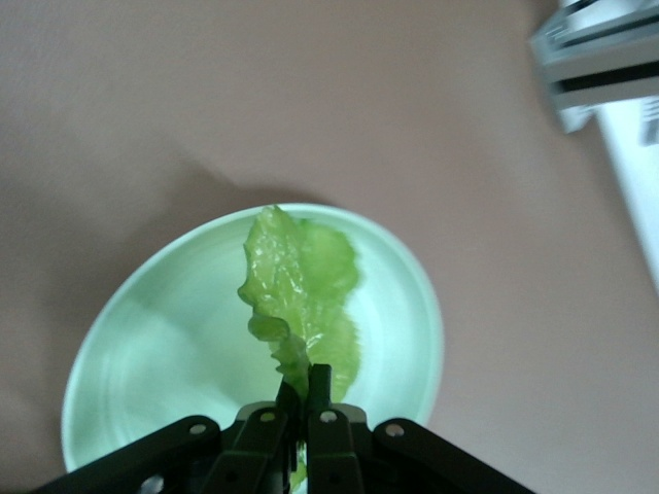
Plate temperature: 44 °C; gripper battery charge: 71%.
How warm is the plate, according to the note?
44 °C
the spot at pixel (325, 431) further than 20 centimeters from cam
nope
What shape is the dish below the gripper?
The dish is round.
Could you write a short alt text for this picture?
A black robotic gripper holds a green lettuce leaf over a pale green plate on a plain surface.
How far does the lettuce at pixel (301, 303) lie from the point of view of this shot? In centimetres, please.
~15.1 centimeters
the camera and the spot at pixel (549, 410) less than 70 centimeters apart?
yep
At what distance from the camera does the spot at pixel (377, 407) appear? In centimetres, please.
~25.5 centimeters
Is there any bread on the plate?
No, there isn't.
